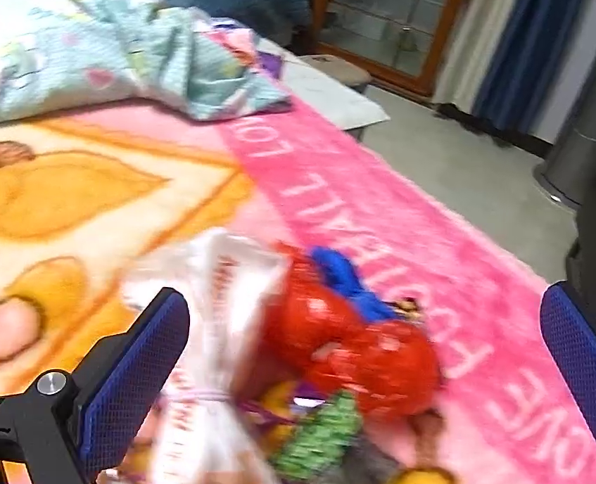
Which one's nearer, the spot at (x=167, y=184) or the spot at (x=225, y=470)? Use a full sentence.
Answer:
Of the spot at (x=167, y=184) and the spot at (x=225, y=470), the one in front from the camera's view is the spot at (x=225, y=470).
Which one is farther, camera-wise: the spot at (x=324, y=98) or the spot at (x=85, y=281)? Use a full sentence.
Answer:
Of the spot at (x=324, y=98) and the spot at (x=85, y=281), the camera is farther from the spot at (x=324, y=98).
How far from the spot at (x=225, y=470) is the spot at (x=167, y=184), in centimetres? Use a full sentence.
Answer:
The spot at (x=167, y=184) and the spot at (x=225, y=470) are 26.7 cm apart.
